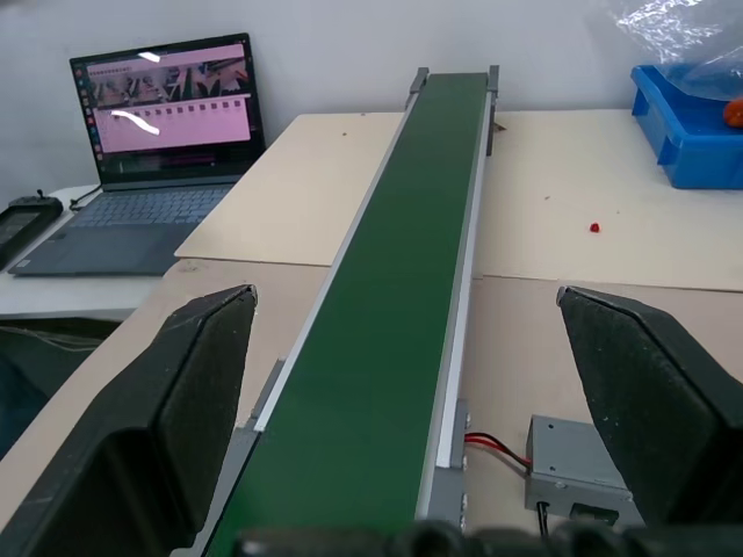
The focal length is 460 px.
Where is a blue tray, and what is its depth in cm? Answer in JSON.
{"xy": [698, 150], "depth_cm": 43.6}
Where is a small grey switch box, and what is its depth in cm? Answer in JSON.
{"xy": [576, 478], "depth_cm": 22.1}
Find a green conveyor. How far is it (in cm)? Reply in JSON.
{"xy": [339, 455], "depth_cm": 20.3}
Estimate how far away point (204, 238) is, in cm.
49.8
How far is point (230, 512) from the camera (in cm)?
18.7
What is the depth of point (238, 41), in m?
0.72
